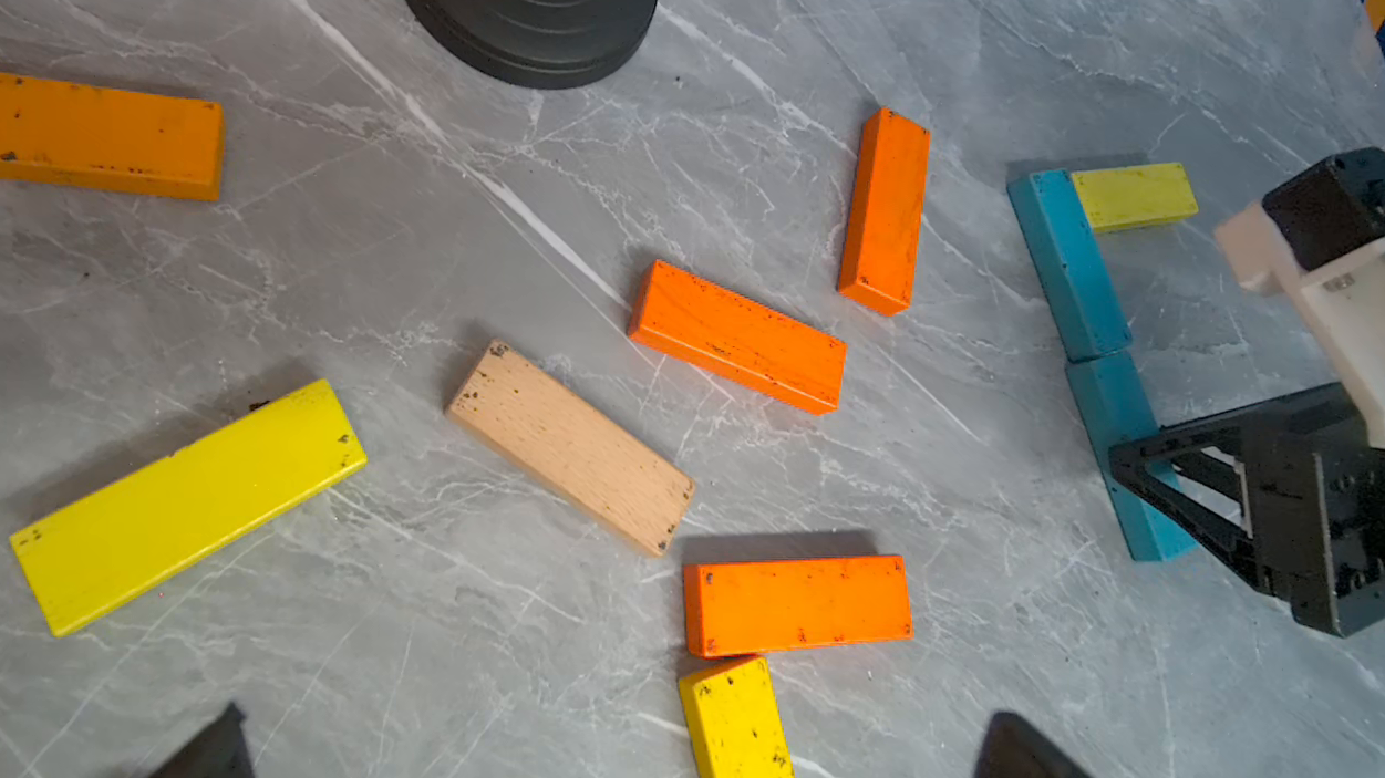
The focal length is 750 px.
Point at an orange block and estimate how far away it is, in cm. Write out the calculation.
Pixel: (49, 128)
Opposite edges: (45, 182), (58, 82)
Size in pixels = sqrt((58 - 45)^2 + (182 - 82)^2) = 101 px
Real size: about 3.0 cm
Depth = focal length * real size / size in pixels = 750 * 3.0 / 101 = 22.3 cm
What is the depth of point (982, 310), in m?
0.360
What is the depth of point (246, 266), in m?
0.251
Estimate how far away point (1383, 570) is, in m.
0.254
